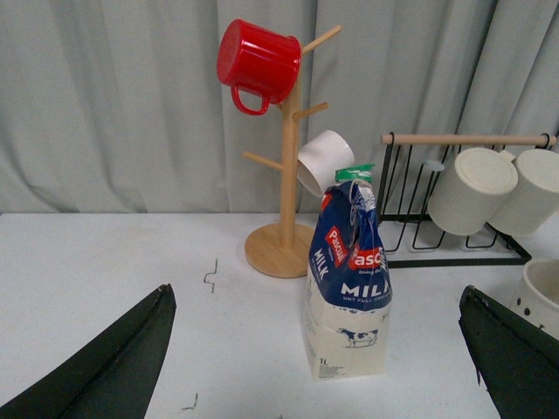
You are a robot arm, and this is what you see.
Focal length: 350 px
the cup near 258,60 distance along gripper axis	12.0 inches.
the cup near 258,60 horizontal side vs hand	Left.
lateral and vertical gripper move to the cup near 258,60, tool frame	Left 1.2 inches and up 1.1 inches.
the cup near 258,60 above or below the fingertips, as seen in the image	Above.
